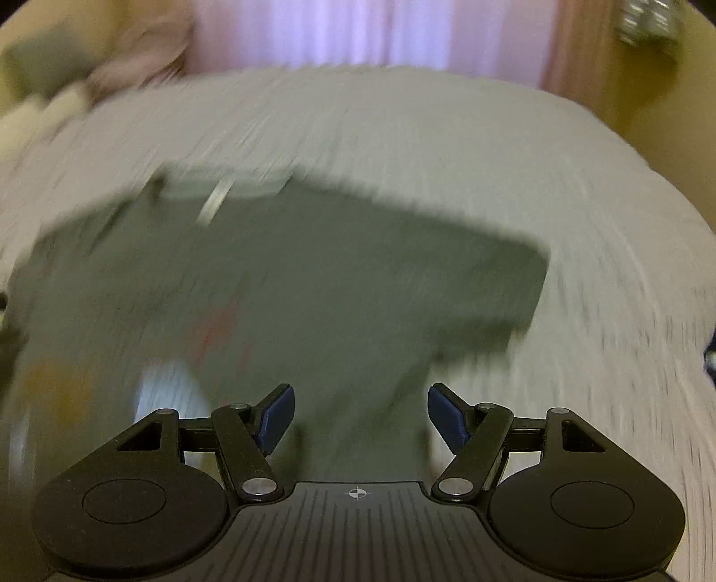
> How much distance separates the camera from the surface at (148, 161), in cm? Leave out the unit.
44.1
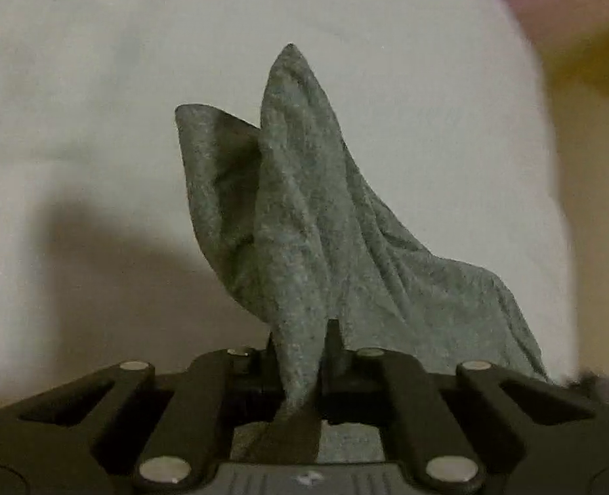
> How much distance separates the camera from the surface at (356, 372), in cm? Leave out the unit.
10.7
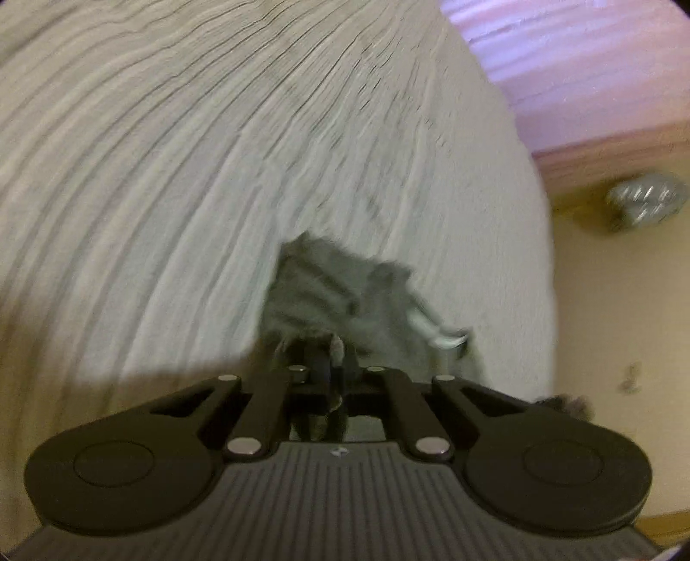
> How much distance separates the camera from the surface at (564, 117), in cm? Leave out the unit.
124.8
